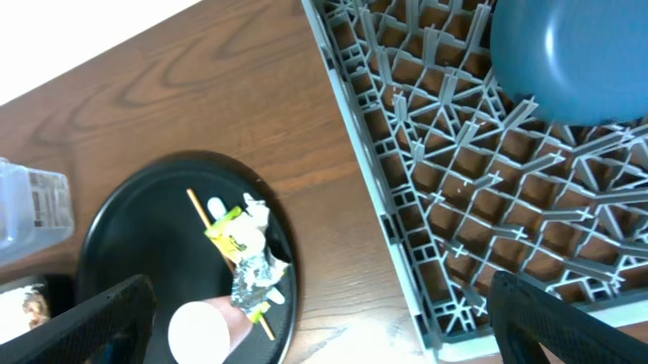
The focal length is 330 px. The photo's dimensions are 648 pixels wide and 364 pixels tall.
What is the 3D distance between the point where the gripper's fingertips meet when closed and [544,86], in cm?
30.5

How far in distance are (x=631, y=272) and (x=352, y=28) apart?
0.41 metres

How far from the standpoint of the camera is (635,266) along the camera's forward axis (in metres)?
0.32

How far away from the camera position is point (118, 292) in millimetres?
76

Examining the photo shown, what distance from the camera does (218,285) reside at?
1.497 ft

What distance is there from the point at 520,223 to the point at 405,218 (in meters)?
0.12

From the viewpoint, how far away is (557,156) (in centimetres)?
34.1

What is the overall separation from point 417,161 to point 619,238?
8.36 inches

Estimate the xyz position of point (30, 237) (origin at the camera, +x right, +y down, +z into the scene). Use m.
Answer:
(-0.417, 0.082, 0.468)

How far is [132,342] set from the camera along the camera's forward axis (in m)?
0.08

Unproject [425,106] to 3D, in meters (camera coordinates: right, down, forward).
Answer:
(0.125, -0.088, 0.392)

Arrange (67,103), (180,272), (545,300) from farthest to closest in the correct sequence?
(67,103)
(180,272)
(545,300)

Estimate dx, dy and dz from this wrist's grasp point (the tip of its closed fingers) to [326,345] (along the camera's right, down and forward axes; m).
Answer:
(0.007, 0.173, 0.318)

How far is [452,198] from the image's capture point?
382mm

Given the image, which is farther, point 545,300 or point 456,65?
point 456,65

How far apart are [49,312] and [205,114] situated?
404 millimetres

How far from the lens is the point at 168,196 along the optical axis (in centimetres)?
49.3

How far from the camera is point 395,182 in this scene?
0.40m

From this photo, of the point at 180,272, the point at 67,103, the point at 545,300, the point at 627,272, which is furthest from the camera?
the point at 67,103

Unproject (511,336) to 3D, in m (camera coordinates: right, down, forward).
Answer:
(0.046, 0.038, 0.079)

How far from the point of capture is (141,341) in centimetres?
8.6

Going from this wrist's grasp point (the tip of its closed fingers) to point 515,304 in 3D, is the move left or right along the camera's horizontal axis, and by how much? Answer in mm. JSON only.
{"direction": "right", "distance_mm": 47}

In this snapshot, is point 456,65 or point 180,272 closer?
point 456,65

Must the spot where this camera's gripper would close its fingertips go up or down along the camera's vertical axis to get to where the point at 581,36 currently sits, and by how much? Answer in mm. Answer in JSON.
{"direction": "up", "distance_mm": 154}

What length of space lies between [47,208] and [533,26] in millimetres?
663

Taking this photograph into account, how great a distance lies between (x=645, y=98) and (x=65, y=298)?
2.547ft

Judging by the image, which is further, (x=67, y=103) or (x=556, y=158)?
(x=67, y=103)
